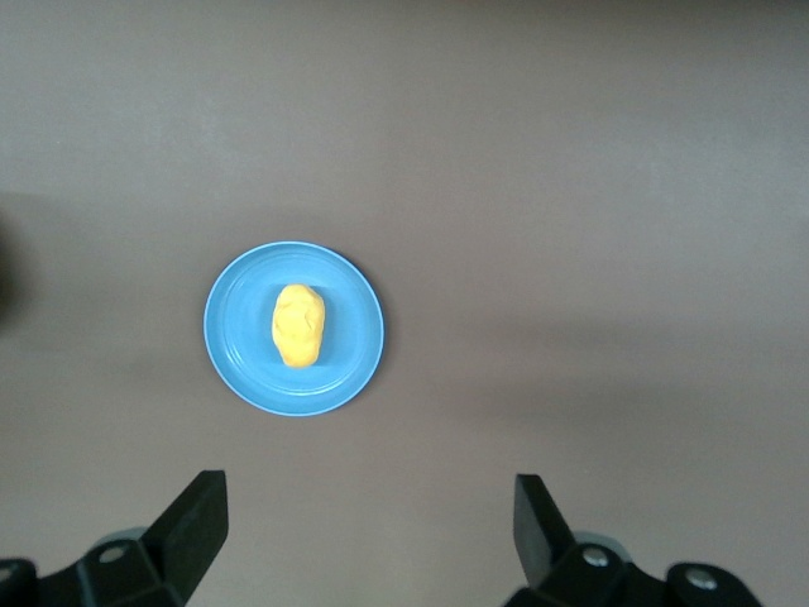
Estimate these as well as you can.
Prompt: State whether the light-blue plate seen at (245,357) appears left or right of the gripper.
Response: Left

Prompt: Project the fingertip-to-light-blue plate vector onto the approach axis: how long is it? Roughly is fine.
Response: Roughly 15 inches

